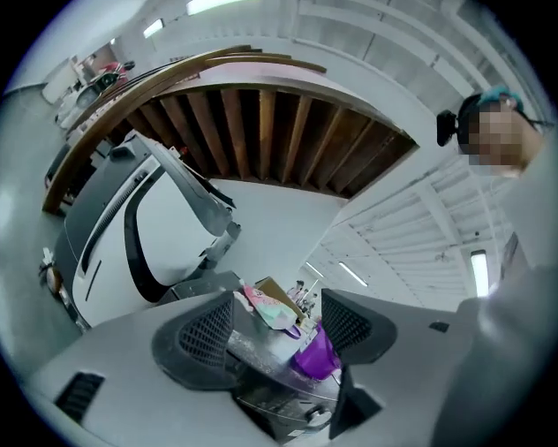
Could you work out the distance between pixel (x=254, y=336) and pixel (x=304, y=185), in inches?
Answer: Pixel (x=254, y=336) and pixel (x=304, y=185) are 69 inches apart.
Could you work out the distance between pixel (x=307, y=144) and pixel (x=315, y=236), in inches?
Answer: Pixel (x=307, y=144) and pixel (x=315, y=236) are 43 inches apart.
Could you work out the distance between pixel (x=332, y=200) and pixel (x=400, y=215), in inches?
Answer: Pixel (x=332, y=200) and pixel (x=400, y=215) are 38 inches apart.
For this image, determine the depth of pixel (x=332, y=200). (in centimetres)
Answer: Pixel (x=332, y=200) sits 183 centimetres from the camera.
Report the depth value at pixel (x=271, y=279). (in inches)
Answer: In this image, the depth of pixel (x=271, y=279) is roughly 43 inches.
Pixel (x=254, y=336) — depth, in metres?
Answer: Pixel (x=254, y=336) sits 0.29 metres from the camera.
